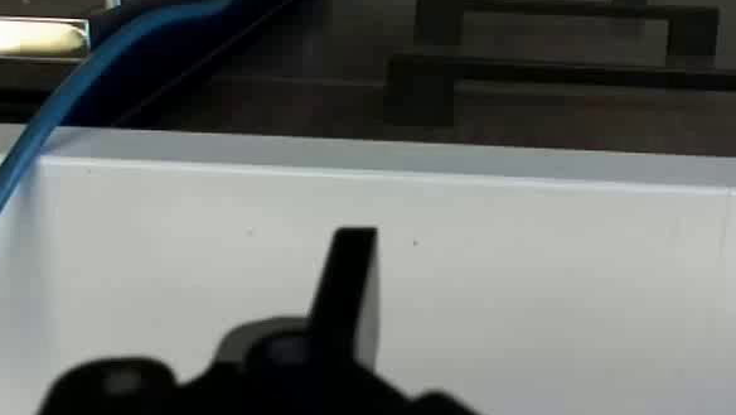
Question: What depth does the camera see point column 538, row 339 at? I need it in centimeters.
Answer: 36.6 cm, roughly.

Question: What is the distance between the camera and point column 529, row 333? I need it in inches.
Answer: Depth: 14.4 in.

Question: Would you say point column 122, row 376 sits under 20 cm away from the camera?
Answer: yep

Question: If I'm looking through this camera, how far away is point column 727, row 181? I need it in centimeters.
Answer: The camera is 34.4 cm from point column 727, row 181.

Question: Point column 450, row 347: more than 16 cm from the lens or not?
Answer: yep

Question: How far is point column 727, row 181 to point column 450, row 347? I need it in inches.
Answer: I get 5.0 in.

